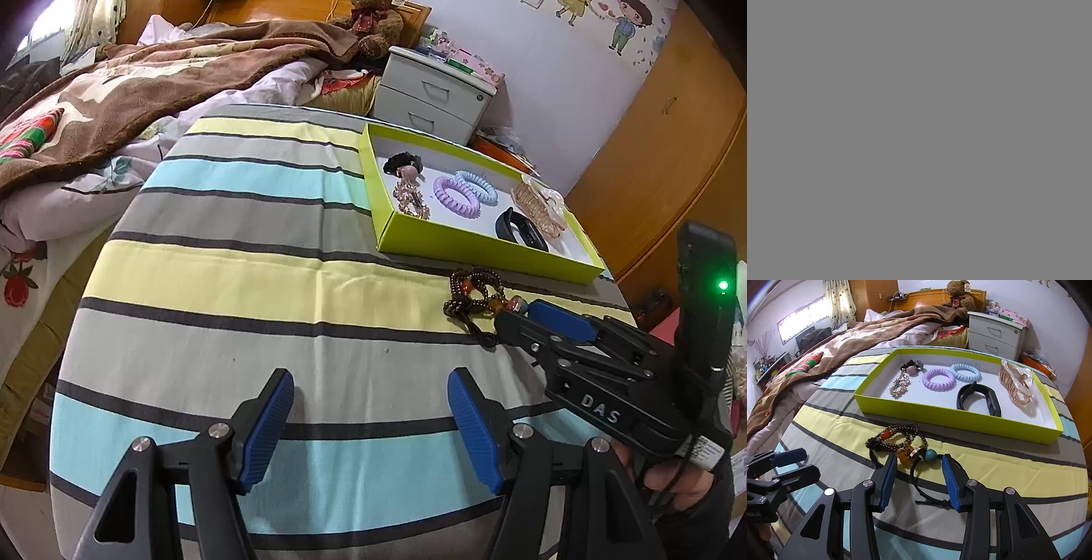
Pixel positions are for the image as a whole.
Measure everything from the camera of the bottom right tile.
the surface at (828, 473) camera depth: 12cm.
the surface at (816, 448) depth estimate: 15cm.
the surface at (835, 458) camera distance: 14cm.
